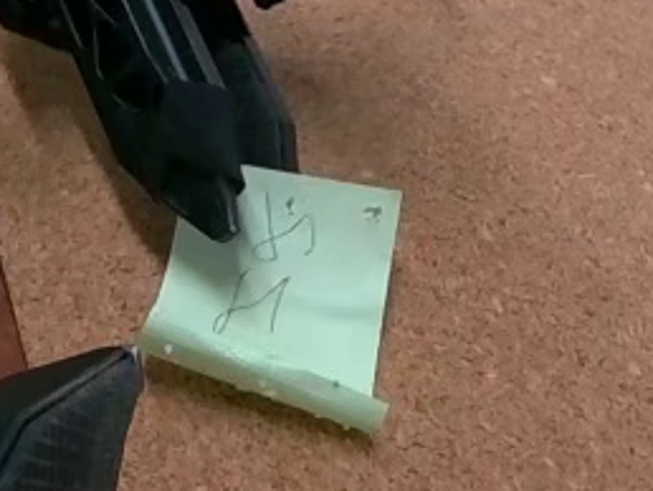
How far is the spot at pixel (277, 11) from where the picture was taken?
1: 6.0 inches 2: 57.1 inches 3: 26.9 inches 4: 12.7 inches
4
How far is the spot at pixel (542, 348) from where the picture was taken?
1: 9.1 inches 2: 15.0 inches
1
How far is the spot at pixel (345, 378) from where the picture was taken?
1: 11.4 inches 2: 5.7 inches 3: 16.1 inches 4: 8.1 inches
4
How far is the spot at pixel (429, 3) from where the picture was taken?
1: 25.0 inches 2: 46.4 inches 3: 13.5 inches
3
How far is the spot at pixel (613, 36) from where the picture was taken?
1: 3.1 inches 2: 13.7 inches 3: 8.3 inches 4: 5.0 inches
2
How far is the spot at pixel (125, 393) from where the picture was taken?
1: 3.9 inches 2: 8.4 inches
1
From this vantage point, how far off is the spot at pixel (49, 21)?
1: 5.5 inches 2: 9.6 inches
2
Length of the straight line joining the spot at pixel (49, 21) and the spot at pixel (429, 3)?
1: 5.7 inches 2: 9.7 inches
1
